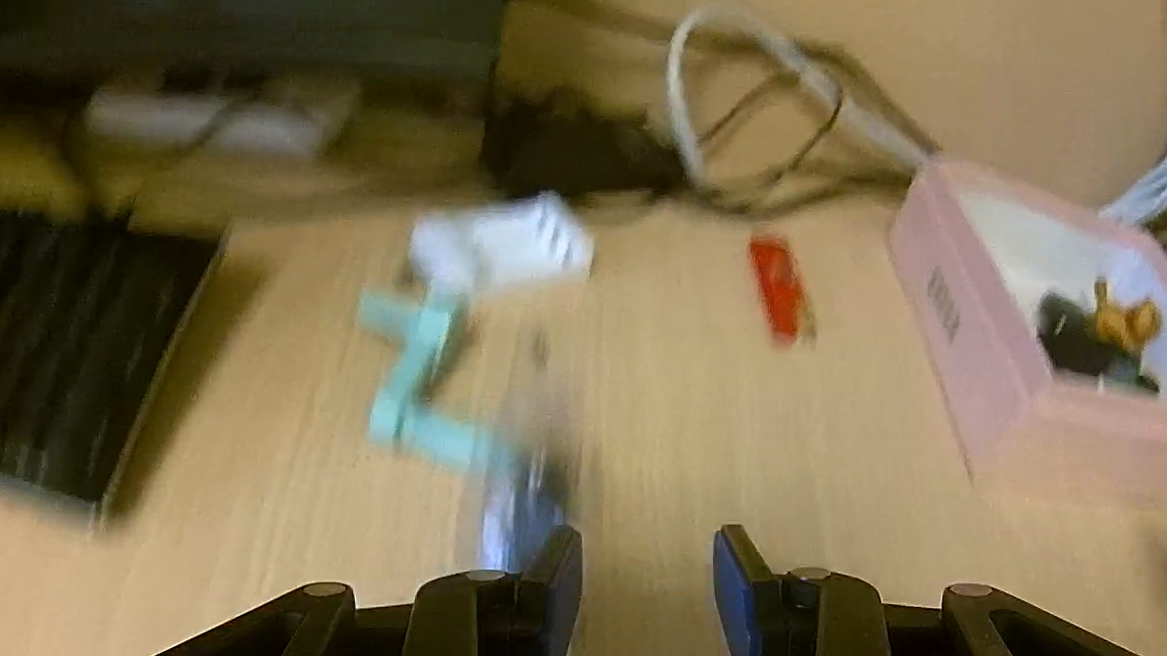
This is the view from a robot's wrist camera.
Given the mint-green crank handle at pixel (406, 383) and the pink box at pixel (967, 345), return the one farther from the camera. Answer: the pink box
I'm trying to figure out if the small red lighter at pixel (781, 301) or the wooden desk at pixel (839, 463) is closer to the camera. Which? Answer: the wooden desk
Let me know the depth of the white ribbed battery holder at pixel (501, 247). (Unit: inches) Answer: 14 in
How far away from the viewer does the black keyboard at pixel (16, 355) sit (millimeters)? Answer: 207 mm
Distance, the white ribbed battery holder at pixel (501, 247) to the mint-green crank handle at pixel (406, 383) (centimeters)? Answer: 11 cm
